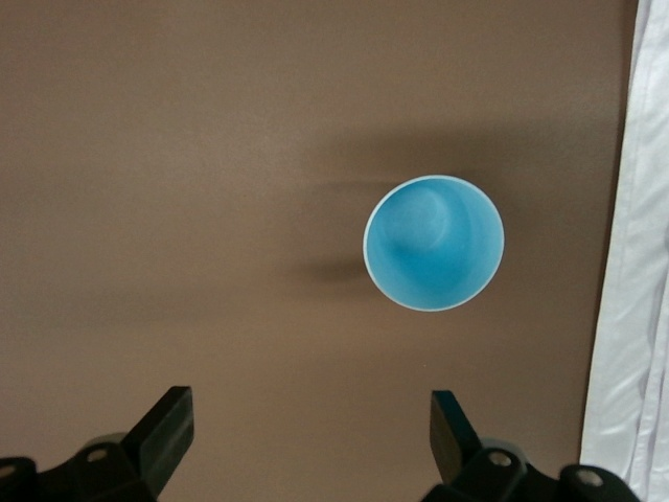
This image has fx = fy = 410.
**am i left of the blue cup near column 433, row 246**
Yes.

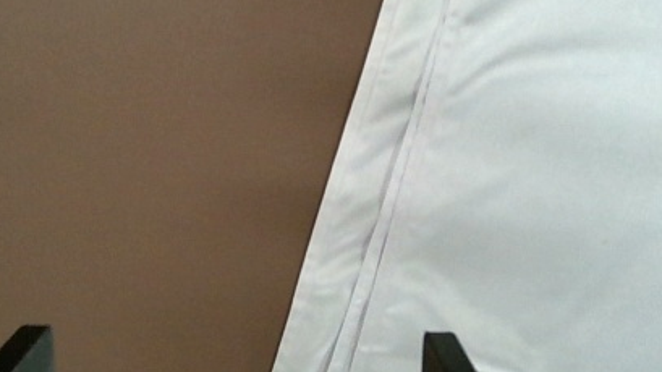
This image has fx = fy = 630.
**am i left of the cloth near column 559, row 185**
Yes.

